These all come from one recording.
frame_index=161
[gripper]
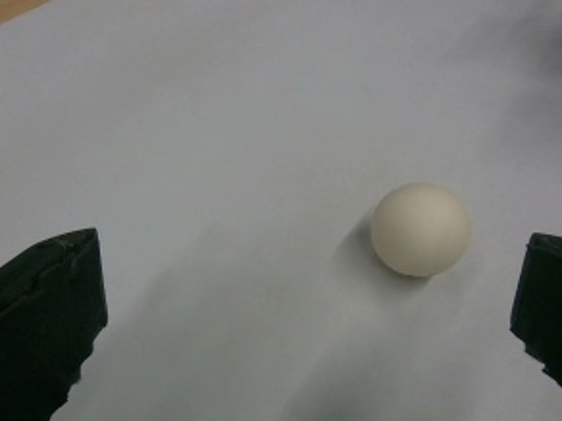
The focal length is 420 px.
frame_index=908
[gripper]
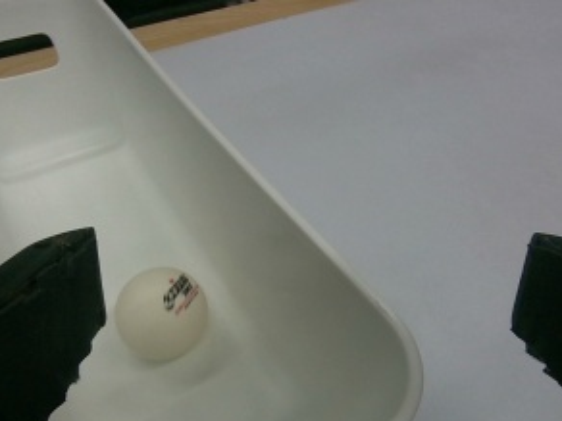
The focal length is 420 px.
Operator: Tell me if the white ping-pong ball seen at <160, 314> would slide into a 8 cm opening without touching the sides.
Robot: Yep.
